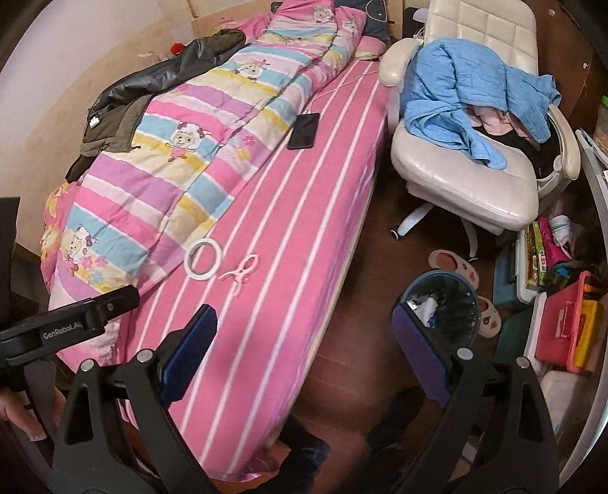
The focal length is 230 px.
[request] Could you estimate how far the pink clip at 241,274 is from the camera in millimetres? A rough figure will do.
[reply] 468 mm
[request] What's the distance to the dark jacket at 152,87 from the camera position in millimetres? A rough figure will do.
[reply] 508 mm
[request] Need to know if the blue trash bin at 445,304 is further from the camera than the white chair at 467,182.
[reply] yes
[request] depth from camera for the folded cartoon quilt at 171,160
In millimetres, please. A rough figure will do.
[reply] 513 mm
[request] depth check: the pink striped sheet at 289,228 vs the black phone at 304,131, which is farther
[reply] the black phone
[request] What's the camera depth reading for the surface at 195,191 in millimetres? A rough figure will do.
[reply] 526 mm
